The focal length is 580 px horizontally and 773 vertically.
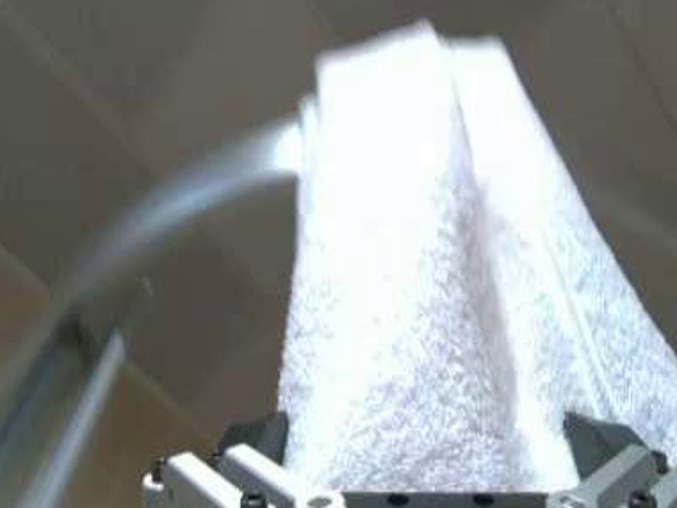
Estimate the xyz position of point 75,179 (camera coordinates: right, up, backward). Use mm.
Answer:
(-385, 84, -899)

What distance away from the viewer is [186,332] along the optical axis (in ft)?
3.255

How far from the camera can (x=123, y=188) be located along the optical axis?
35.17 inches

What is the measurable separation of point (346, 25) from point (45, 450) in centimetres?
51.9

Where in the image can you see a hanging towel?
(417, 302)

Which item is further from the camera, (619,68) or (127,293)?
(619,68)

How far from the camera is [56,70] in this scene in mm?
829

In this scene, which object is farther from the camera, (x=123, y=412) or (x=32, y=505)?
(x=123, y=412)

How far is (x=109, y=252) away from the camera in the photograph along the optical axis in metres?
0.514

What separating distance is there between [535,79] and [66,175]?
0.689 meters

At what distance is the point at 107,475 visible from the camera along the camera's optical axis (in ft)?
3.130

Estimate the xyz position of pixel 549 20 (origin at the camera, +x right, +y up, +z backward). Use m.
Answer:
(0.281, 0.233, -0.738)

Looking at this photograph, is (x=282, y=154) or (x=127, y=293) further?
(x=127, y=293)

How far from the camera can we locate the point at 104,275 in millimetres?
523

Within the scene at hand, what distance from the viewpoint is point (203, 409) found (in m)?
1.067

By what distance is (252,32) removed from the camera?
0.783 meters

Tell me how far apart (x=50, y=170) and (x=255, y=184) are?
0.574 metres

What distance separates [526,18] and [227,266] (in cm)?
52.3
